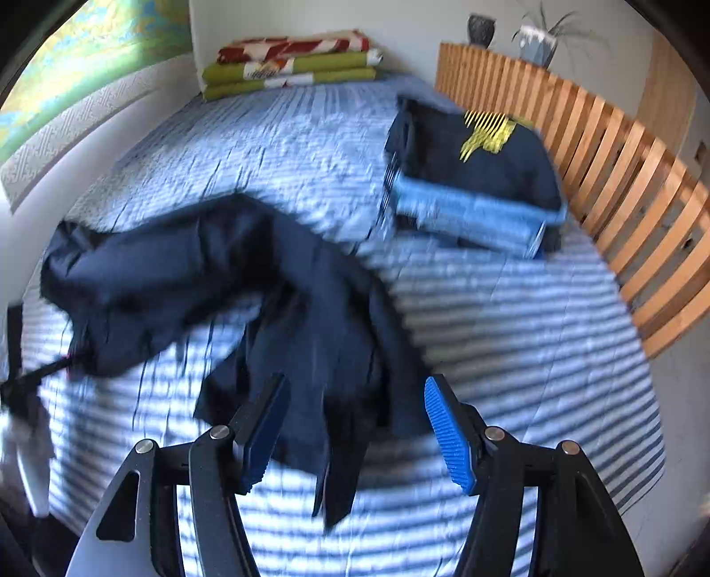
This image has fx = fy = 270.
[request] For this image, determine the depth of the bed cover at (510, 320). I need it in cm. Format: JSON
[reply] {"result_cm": 27.4}
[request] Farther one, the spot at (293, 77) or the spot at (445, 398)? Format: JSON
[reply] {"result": "spot at (293, 77)"}
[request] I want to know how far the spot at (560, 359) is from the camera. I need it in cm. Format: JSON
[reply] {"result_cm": 24.8}
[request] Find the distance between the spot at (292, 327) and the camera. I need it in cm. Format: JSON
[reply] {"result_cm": 24.6}
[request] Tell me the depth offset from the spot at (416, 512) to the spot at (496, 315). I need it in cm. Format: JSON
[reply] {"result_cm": 10.2}
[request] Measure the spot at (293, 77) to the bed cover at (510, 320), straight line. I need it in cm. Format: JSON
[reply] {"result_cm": 127.4}
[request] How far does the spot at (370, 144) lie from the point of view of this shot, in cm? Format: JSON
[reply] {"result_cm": 47.6}
